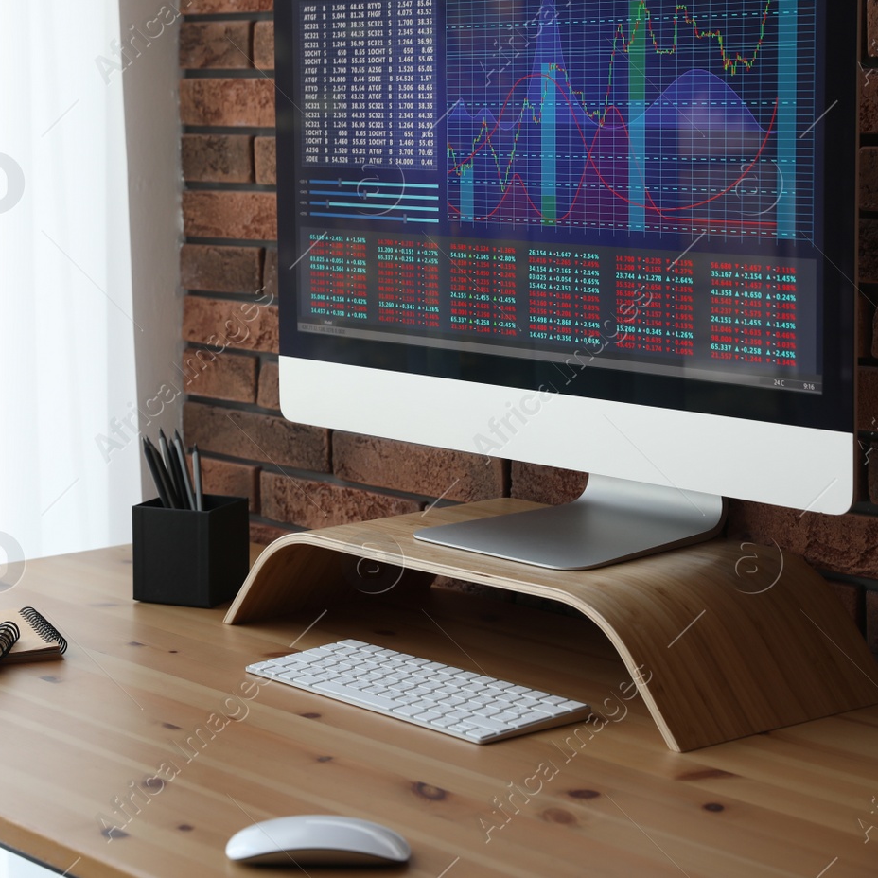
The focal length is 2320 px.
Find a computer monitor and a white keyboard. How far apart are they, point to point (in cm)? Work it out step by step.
Computer monitor: at (582, 199), depth ≈ 172.5 cm
White keyboard: at (420, 693), depth ≈ 167.4 cm
Gap in the image plane ≈ 38.0 cm
Depth gap = 172.5 − 167.4 = 5.1 cm
Straight-line distance = √(gap in the image plane² + depth gap²) = √(38.0² + 5.1²) = 38.3 cm
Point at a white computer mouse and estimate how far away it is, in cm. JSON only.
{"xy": [317, 842], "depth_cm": 139.2}
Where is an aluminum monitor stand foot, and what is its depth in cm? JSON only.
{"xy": [591, 527], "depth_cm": 177.6}
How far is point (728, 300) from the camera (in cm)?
164.1
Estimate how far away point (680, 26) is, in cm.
165.2
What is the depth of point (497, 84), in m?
1.782
